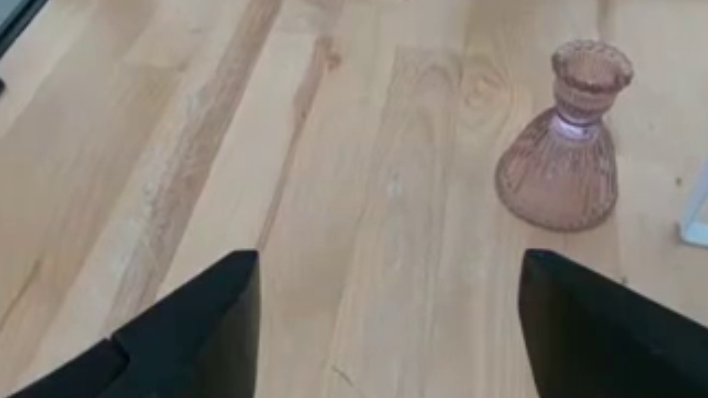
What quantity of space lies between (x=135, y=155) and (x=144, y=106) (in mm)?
45

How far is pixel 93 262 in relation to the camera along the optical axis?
37.9 centimetres

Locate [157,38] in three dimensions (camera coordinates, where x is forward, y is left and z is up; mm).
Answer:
(505, 144, 117)

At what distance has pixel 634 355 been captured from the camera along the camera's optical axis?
7.6cm

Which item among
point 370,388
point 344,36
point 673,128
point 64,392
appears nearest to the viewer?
point 64,392

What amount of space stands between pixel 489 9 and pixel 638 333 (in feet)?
1.579

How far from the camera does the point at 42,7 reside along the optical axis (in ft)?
1.739

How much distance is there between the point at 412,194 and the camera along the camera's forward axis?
0.412 m

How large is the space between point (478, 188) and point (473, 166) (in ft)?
0.057

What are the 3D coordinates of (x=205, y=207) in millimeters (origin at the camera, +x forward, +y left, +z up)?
(404, 85, -5)

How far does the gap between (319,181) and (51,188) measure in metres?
0.159

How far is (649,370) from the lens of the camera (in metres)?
0.073

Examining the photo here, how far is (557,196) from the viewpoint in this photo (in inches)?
15.36

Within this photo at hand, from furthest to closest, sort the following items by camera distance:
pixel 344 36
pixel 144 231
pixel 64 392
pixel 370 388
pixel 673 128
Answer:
pixel 344 36, pixel 673 128, pixel 144 231, pixel 370 388, pixel 64 392

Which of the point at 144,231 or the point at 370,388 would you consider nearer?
the point at 370,388

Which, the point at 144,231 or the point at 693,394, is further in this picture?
the point at 144,231

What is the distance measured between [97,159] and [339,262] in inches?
6.55

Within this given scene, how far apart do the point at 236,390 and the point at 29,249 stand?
0.337 m

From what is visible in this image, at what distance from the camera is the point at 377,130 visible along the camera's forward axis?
0.444 metres

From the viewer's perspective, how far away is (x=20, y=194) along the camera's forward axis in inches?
16.08

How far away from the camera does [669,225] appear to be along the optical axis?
39.9 centimetres

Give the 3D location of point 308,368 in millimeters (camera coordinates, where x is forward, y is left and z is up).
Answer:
(342, 22, -80)

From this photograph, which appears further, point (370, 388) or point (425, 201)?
point (425, 201)
